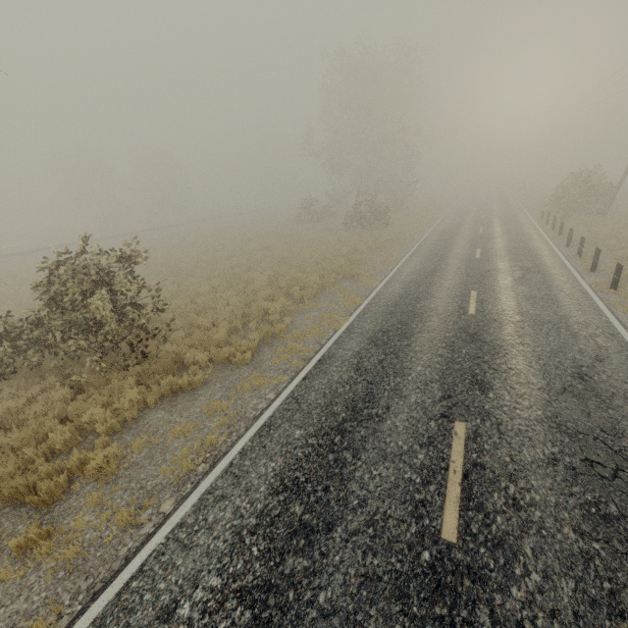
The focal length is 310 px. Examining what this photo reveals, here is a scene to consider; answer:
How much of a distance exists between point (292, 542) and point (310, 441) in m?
1.76

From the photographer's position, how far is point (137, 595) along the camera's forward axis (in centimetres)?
377

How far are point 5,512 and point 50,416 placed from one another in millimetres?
2587

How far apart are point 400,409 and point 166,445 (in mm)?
4699

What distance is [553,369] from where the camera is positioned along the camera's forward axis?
6.96 m

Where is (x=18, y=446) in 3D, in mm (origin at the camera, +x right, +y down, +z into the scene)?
(-6006, 2699, 6375)

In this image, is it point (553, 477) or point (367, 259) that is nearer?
point (553, 477)

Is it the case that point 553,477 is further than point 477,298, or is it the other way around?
point 477,298

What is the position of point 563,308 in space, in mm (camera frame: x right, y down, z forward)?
(7810, -169, 9820)

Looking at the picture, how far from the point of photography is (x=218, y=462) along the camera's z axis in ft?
18.3

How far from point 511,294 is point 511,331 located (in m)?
3.06

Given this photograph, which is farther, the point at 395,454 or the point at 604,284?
the point at 604,284

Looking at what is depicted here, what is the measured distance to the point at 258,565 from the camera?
153 inches

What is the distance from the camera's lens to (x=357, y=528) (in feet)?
13.7

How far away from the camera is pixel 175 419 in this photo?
695 centimetres

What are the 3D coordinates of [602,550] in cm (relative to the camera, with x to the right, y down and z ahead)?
(340, 278, 369)

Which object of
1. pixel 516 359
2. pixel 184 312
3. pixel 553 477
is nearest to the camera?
pixel 553 477

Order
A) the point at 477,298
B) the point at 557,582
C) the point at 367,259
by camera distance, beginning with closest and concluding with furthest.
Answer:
the point at 557,582 → the point at 477,298 → the point at 367,259

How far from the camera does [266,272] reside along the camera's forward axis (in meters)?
17.0

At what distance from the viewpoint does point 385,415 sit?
6078 mm

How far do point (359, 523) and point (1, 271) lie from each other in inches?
1292

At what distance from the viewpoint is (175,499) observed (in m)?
5.08

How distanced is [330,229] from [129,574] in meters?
28.6
